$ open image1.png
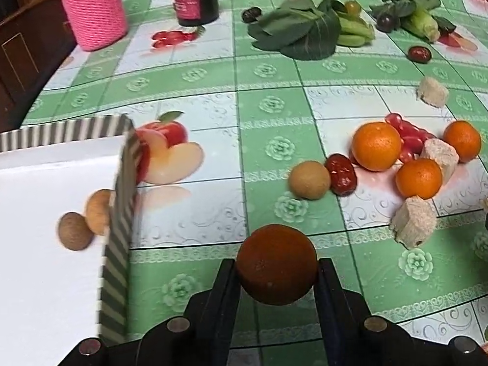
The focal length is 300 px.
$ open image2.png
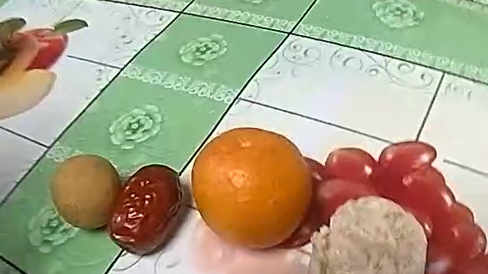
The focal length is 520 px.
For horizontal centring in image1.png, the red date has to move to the left.
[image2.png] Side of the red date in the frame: left.
